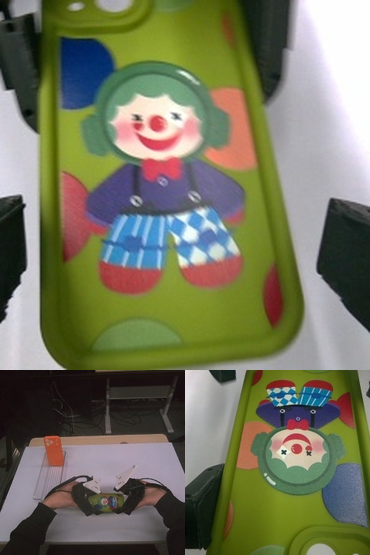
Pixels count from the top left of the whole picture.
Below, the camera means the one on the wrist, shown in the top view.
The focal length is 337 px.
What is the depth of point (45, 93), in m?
0.112
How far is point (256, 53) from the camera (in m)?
0.120
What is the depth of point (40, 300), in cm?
9.4
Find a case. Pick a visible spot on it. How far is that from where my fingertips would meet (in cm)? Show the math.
Where the fingertips would meet: at (165, 204), depth ~ 11.2 cm
Case: at (167, 316), depth ~ 9.6 cm
Ahead = object depth - fingertip depth = 9.6 - 11.2 = -1.6 cm
Right of the fingertips ~ -0.1 cm
Down from the fingertips ~ 3.1 cm
Distance = sqrt(ahead**2 + right**2 + down**2) = sqrt((-1.6)**2 + (-0.1)**2 + 3.1**2) = 3.5 cm
